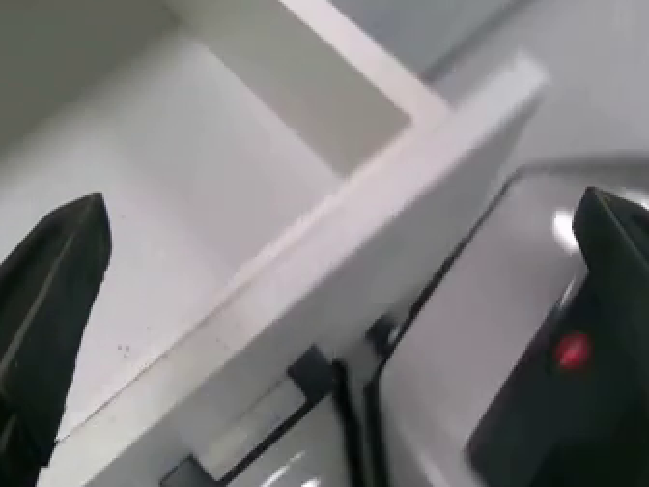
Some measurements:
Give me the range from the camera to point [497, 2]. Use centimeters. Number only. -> 64.1
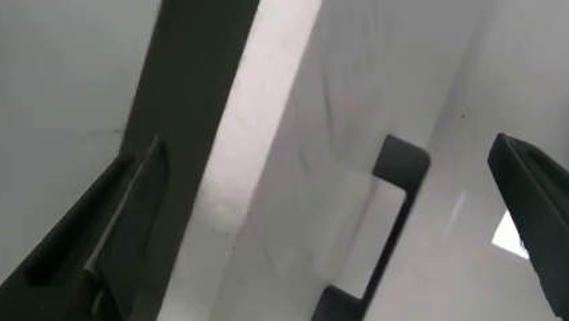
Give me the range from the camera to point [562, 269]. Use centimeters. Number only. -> 9.4
